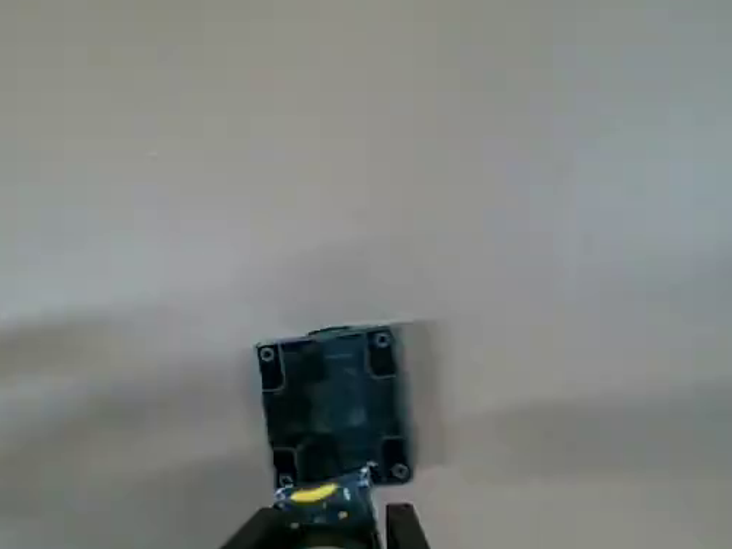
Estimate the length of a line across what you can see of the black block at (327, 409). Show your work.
True span ≈ 7.0 cm
Edge pixels: (265, 416), (406, 401)
Span in the image = √((406 − 265)² + (416 − 401)²) = 142 px
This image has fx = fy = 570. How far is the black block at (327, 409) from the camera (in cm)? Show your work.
Depth = focal length × true span ÷ span in the image = 570 × 7.0 ÷ 142 = 28.1 cm
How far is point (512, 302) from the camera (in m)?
0.29
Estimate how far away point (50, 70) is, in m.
0.33
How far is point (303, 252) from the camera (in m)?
0.31
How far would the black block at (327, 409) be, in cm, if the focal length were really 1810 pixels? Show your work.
Depth = focal length × true span ÷ span in the image = 1810 × 7.0 ÷ 142 = 89.2 cm
